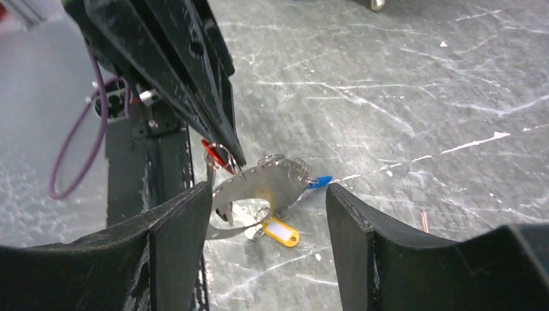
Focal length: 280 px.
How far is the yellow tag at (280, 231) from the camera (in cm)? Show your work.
Actual size ~ 4.5 cm
Endpoints: (266, 223), (298, 242)
Apparent size = sqrt((298 - 266)**2 + (242 - 223)**2) = 37 px
Distance = focal length * actual size / apparent size = 280 * 4.5 / 37 = 34.1 cm
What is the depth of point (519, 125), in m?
0.382
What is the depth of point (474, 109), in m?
0.399
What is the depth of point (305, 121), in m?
0.415
